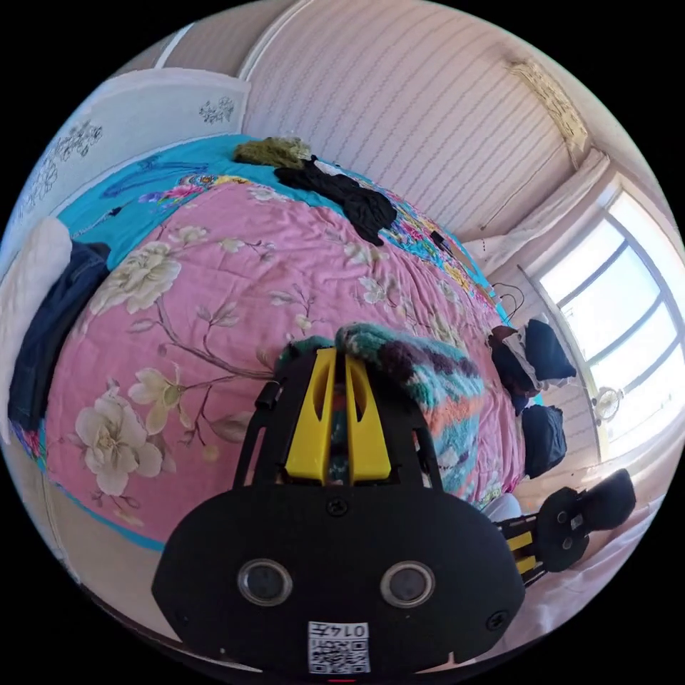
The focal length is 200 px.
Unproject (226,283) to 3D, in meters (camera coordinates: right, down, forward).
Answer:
(-0.193, -0.111, 0.289)

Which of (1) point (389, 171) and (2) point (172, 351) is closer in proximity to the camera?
(2) point (172, 351)

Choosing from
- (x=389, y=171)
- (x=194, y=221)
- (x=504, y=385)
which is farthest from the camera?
(x=389, y=171)

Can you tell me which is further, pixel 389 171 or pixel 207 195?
pixel 389 171

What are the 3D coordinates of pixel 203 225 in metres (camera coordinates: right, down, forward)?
(-0.303, -0.270, 0.322)

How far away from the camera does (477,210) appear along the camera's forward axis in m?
1.420

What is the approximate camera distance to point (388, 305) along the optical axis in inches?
19.12

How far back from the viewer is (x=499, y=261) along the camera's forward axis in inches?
64.42

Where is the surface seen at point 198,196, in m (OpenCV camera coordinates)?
(-0.392, -0.415, 0.356)

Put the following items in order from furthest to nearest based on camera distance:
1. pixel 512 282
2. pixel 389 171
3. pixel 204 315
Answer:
pixel 512 282
pixel 389 171
pixel 204 315

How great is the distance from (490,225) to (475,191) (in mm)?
424

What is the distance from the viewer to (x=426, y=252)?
89.1 cm

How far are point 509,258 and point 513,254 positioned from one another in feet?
0.237

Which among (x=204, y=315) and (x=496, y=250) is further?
(x=496, y=250)

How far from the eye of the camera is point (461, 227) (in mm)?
1606

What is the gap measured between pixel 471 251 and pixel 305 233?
1952 mm

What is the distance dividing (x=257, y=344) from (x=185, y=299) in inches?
5.40

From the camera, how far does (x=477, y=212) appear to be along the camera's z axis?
1438 mm

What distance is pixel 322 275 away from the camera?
1.331ft

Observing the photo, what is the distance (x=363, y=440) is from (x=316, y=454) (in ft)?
0.060

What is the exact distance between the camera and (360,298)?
1.435 feet

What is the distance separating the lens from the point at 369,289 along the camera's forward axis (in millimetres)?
473

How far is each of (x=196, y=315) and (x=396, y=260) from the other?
589 millimetres
